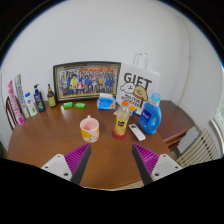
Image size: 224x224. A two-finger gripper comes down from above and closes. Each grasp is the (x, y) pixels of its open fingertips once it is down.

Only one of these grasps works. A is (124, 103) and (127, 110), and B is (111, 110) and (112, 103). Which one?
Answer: A

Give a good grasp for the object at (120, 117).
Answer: [[120, 103], [130, 111]]

